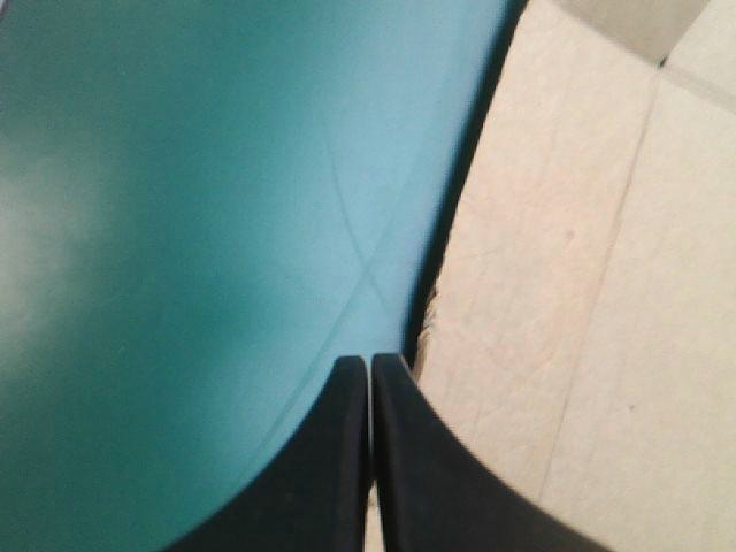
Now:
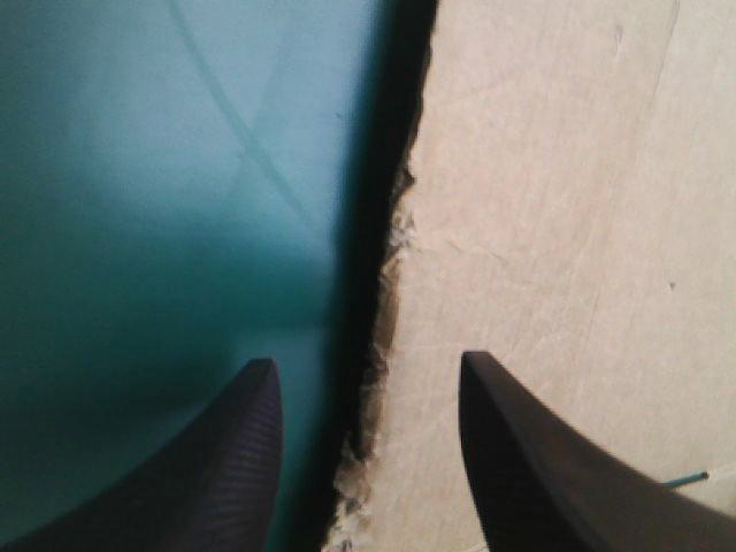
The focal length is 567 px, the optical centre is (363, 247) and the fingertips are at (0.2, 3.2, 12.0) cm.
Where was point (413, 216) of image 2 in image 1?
[436, 312]
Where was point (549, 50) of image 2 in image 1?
[519, 241]
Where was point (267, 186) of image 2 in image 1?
[369, 289]
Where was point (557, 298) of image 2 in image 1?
[530, 387]
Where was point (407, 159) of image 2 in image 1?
[432, 281]
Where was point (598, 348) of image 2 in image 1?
[568, 437]
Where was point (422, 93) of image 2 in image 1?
[444, 253]
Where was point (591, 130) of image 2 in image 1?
[551, 287]
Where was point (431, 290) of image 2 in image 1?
[444, 355]
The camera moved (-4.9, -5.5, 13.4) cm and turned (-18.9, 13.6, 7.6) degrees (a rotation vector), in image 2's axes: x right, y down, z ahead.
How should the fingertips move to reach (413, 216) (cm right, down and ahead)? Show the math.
Same point in image 1: (436, 312)
Lens distortion: small
With the camera's turn undone = (436, 312) rotated by (18.9, -13.6, -7.6) degrees = (295, 121)
Shift in x = 295 − 413 = -118 px
Pixels from centre = 295 − 363 = -68 px
Depth = (focal length × move right − pixels from centre × move ahead) / shift = (567 × (-4.9) − (-68) × 13.4) / (-118) = (-2778.3 − (-911.2)) / (-118) = -1867.1 / (-118) = 15.8 cm
Right of the camera = (x − centre x) × depth / focal length = (413 − 363) × 15.8 / 567 = 1.4 cm
Down from the camera = (y − centre y) × depth / focal length = (216 − 247) × 15.8 / 567 = -0.9 cm
From the fingertips = (right, down, depth) − fingertips = (1.4, -0.9, 15.8) − (0.2, 3.2, 12.0) = (1.2, -4.1, 3.8) cm
Is that point where the fingertips would close? no
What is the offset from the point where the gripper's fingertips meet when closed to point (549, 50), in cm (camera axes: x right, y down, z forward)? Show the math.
Same point in image 1: (519, 241)
Lens distortion: small
With the camera's turn undone = (519, 241) rotated by (18.9, -13.6, -7.6) degrees = (370, 37)
Shift in x = 370 − 549 = -179 px
Pixels from centre = 370 − 363 = 7 px
Depth = (focal length × move right − pixels from centre × move ahead) / shift = (567 × (-4.9) − 7 × 13.4) / (-179) = (-2778.3 − 93.8) / (-179) = -2872.1 / (-179) = 16.0 cm
Right of the camera = (x − centre x) × depth / focal length = (549 − 363) × 16.0 / 567 = 5.2 cm
Down from the camera = (y − centre y) × depth / focal length = (50 − 247) × 16.0 / 567 = -5.6 cm
From the fingertips = (right, down, depth) − fingertips = (5.2, -5.6, 16.0) − (0.2, 3.2, 12.0) = (5.0, -8.8, 4.0) cm
Is that point where the fingertips would close? no
